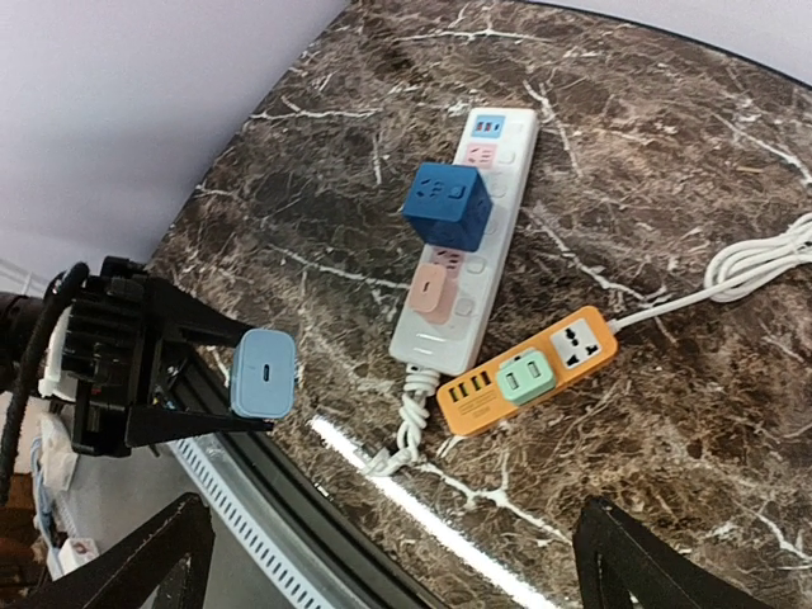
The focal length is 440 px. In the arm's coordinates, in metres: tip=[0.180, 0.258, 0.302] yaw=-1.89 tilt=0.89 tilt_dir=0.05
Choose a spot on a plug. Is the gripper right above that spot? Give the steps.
Plug: at (525, 377)
Going straight down, the gripper lands at: (535, 476)
Offset right in the picture ≈ 0.006 m (measured in the arm's xy plane; from this camera angle, the point appears left of the landing spot)
Offset up in the picture ≈ 0.075 m
Picture right, in the arm's axes = (cos(yaw), sin(yaw)) = (cos(-1.89), sin(-1.89)) = (-0.314, -0.949)
Picture up, in the arm's axes = (-sin(yaw), cos(yaw)) = (0.949, -0.314)
Move = offset right × picture right + offset up × picture up = 0.006 × (-0.314, -0.949) + 0.075 × (0.949, -0.314) = (0.069, -0.029) m
Goal = tip + move = (0.180, 0.258) + (0.069, -0.029) = (0.249, 0.229) m
Distance to move = √(0.069² + (-0.029)²) = 0.075 m
Lined up (within 0.02 m)? 0.075 ≥ 0.02, so no
